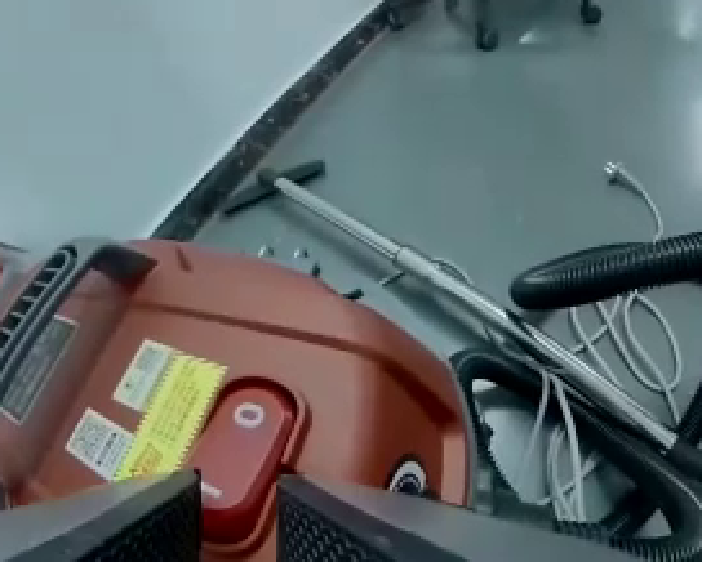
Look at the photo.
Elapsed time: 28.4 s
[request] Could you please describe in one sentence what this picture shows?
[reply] A reddish-orange vacuum cleaner fills the lower left, with its metal tube, black hose and a pale power cord lying on a grey floor beside a wall, and two dark gripper fingers show at the bottom edge.
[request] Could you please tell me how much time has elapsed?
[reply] 28.4 s
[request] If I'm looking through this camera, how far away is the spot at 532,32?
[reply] 1.10 meters.
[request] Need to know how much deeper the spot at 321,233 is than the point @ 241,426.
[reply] 0.66 meters.
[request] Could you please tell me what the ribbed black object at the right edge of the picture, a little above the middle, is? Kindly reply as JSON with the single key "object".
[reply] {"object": "flexible hose"}
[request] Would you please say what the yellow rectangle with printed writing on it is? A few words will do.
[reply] A warning label
